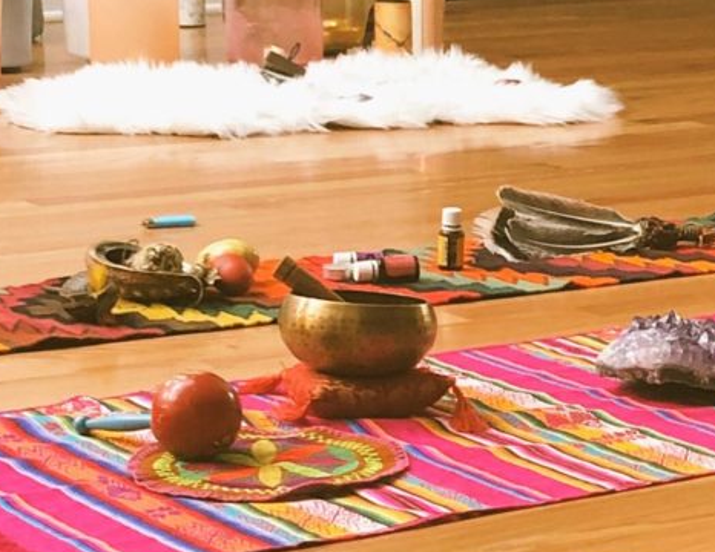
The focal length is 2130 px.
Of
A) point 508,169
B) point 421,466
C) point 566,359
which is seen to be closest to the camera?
point 421,466

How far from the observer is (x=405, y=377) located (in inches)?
84.2

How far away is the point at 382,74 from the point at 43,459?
2626 mm

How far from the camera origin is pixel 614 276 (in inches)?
110

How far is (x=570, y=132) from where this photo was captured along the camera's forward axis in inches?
160

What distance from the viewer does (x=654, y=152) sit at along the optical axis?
380cm

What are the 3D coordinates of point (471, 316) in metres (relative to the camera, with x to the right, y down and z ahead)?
(0.14, 0.05, 2.59)

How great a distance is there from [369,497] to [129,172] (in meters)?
1.84

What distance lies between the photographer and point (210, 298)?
103 inches

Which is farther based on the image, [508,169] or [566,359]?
[508,169]

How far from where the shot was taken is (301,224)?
10.3 feet

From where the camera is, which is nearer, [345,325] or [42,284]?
[345,325]

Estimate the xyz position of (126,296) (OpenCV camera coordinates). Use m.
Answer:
(-0.28, 0.03, 2.61)

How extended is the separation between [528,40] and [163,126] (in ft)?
5.28

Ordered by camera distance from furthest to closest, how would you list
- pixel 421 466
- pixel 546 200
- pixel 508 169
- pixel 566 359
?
pixel 508 169 → pixel 546 200 → pixel 566 359 → pixel 421 466

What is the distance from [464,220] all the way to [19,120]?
1.33 meters

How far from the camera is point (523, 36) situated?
5550 millimetres

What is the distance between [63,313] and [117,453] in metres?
0.58

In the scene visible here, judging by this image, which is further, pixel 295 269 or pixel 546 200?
pixel 546 200

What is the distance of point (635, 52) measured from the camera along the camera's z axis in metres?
5.27

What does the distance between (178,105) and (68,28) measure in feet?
3.51

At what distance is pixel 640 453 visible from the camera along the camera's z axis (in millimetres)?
2030

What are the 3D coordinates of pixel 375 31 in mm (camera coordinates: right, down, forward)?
(41, -558, 4898)
